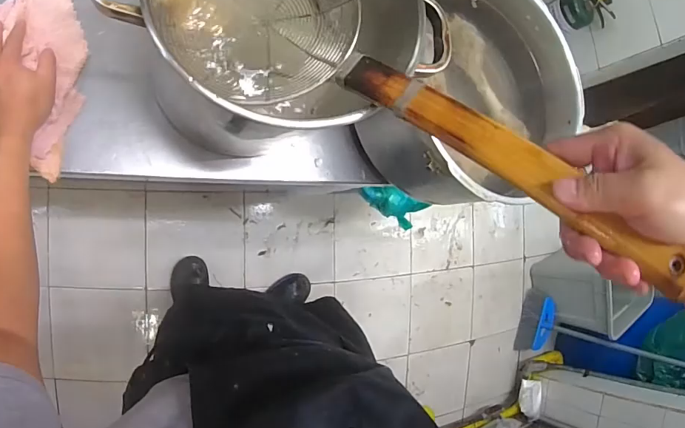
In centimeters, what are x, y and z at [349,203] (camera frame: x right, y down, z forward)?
(2.2, -3.7, 158.5)

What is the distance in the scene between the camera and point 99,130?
477 mm

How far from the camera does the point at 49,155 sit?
1.435 ft

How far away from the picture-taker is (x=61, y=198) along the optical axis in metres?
1.171

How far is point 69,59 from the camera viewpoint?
442 mm

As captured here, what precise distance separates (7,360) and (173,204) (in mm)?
1084

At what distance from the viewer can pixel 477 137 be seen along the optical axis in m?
0.298

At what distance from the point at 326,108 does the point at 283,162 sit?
15.9cm

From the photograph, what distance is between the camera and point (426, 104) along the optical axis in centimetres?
32.5

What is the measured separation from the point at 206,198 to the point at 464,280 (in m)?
1.054

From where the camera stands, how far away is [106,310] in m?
1.198

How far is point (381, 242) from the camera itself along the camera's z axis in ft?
5.276

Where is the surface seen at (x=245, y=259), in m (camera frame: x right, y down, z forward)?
(-0.299, 0.144, 1.392)

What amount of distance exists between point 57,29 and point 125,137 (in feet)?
0.552

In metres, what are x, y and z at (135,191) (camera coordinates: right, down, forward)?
(-0.611, -0.059, 1.251)

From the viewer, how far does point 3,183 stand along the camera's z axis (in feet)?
1.108

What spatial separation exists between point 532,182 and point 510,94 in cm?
41.1
